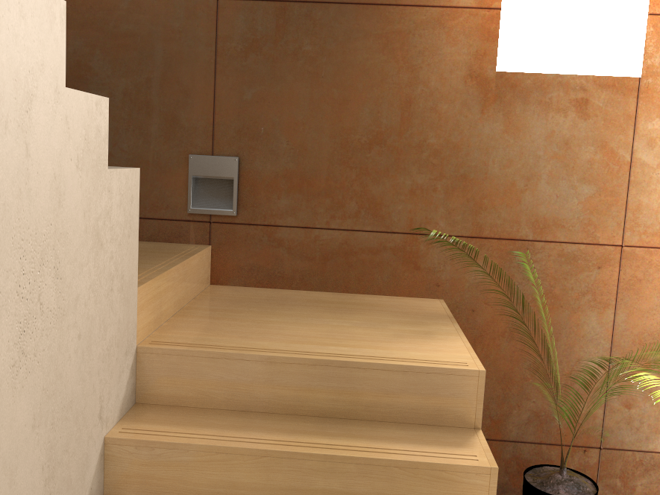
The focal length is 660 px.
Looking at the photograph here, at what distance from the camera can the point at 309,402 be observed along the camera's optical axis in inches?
78.8

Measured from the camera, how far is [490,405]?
3.01m

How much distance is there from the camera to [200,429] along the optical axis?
1868 millimetres

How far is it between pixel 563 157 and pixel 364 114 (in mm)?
872

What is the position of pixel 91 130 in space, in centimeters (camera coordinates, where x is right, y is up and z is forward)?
(-57, 28, 156)

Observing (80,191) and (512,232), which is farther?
(512,232)

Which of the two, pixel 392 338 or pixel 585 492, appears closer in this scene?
pixel 392 338

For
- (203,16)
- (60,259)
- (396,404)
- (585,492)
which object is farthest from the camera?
(203,16)

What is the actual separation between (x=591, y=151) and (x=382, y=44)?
1002 millimetres

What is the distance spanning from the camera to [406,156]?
9.45 ft

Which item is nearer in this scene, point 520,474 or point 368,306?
point 368,306

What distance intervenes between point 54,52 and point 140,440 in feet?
3.34

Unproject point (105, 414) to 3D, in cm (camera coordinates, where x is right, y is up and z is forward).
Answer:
(-61, -45, 178)

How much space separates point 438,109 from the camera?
2.85m

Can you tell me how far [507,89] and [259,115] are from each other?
1.07 metres

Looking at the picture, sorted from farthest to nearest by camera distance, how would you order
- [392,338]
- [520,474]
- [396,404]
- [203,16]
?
[520,474] > [203,16] > [392,338] > [396,404]

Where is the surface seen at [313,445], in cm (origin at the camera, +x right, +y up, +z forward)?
(-4, -54, 181)

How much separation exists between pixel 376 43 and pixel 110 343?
1730 millimetres

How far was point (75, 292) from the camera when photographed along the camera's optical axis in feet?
5.03

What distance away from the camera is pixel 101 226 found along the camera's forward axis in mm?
1662

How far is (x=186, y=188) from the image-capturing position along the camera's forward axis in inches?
116

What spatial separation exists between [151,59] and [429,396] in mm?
1891

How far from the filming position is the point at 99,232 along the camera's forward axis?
5.43 ft
